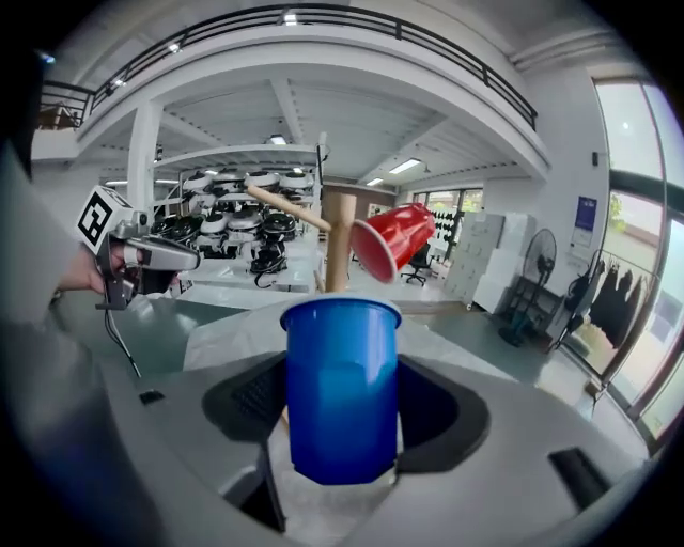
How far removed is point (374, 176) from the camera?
177.88 inches

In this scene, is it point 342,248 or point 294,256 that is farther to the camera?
point 294,256

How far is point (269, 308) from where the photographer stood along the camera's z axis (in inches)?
20.75

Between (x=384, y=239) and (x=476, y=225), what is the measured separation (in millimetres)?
3524

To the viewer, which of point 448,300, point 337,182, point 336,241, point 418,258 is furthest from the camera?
point 337,182

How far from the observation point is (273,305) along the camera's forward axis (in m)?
0.55

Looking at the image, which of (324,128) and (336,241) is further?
(324,128)

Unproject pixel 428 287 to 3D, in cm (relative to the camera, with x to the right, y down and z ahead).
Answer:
(184.6, 28.7, 335.7)

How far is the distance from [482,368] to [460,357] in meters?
0.08

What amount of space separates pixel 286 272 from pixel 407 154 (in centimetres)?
343.0

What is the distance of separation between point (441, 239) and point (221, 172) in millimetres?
5156

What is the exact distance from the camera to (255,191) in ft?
0.34

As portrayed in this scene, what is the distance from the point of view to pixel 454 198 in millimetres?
3746

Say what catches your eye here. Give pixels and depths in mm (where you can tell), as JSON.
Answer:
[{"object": "red cup", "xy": [392, 240], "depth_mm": 129}, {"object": "blue cup", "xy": [340, 387]}]

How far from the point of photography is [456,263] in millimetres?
2995

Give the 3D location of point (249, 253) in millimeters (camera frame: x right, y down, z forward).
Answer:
(-856, -191, 1306)

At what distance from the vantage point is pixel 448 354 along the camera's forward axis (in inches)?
15.95

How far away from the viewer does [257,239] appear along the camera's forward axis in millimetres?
1360
